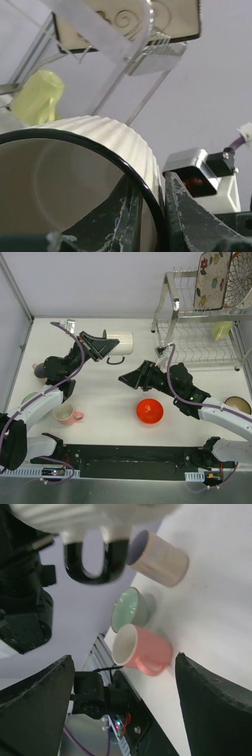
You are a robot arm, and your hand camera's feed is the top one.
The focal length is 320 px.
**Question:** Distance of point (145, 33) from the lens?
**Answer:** About 0.311m

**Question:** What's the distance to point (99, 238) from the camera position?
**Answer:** About 0.072m

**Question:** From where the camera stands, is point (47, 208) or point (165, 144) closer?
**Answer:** Point (47, 208)

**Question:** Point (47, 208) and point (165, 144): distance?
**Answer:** About 0.637m

